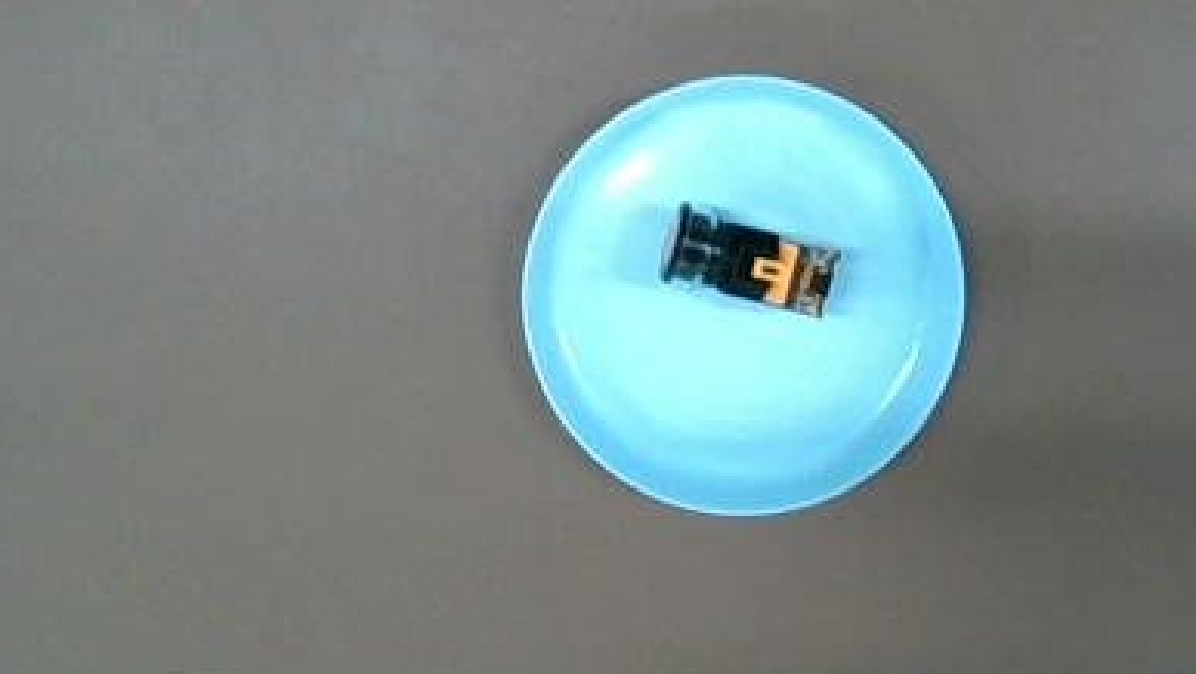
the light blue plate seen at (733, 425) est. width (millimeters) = 188
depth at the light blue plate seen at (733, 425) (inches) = 21
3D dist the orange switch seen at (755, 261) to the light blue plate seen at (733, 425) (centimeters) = 8
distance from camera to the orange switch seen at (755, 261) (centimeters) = 48
